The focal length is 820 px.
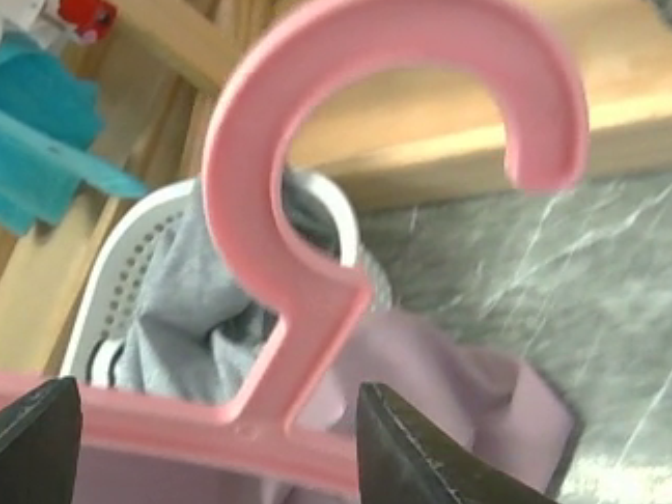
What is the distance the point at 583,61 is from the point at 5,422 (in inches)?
18.62

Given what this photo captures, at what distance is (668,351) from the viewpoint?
1.406ft

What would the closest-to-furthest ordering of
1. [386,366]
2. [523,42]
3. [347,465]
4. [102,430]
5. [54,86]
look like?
[523,42] < [102,430] < [347,465] < [386,366] < [54,86]

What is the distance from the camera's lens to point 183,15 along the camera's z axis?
61.4cm

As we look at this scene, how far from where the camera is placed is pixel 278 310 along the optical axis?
0.582 ft

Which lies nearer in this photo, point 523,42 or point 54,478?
point 54,478

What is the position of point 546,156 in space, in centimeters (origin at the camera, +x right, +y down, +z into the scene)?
(4.0, -1.8, 16.4)

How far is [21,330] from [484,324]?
486mm

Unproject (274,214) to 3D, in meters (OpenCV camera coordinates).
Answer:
(-0.012, -0.007, 0.162)

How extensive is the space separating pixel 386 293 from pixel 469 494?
42.9cm

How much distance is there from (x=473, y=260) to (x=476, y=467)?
419 millimetres

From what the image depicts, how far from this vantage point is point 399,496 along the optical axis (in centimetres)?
10.7

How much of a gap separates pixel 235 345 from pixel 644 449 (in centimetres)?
21.9

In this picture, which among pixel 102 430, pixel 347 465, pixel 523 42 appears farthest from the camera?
pixel 347 465

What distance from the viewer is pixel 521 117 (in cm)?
15.9

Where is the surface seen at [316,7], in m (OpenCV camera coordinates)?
(-0.004, -0.042, 0.142)

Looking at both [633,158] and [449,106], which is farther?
[449,106]

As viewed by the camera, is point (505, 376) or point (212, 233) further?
point (505, 376)

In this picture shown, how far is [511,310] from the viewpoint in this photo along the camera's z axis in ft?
1.598

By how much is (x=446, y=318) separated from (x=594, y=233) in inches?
3.84

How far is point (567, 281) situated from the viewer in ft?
1.556

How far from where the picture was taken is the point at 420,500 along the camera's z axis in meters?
0.095

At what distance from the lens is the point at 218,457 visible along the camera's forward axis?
20.0 centimetres
